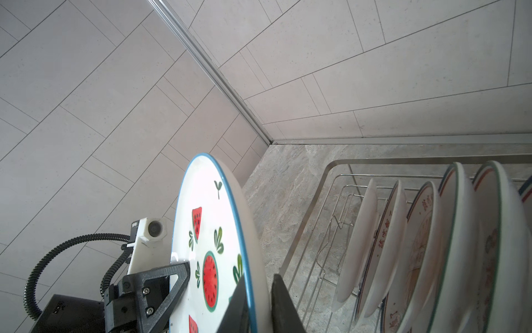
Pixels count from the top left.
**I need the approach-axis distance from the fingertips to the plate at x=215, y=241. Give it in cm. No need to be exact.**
6

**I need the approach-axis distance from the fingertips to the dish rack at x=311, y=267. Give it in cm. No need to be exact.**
21

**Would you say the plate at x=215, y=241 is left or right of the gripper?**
left

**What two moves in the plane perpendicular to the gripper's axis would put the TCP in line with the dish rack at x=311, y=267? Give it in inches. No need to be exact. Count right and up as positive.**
[5, -9]

